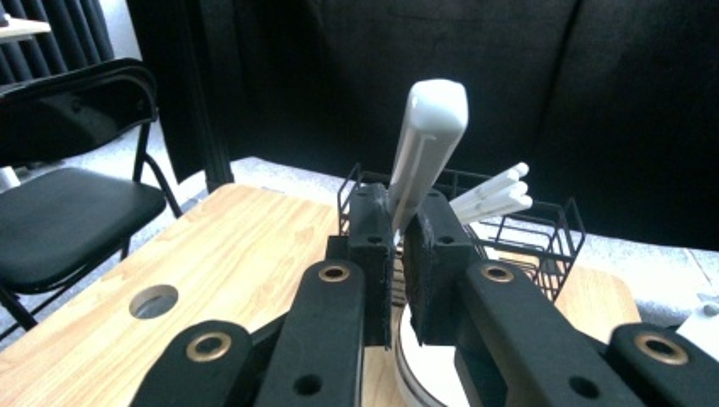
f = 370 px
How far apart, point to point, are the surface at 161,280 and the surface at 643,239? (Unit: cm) Approximately 148.2 centimetres.
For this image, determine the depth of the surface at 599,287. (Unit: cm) Approximately 45.3 centimetres.
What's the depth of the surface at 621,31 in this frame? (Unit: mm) Approximately 962 millimetres.
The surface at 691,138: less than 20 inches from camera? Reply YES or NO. NO.
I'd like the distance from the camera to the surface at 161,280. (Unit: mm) Approximately 432 millimetres.
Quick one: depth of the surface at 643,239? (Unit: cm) Approximately 127.2 centimetres.
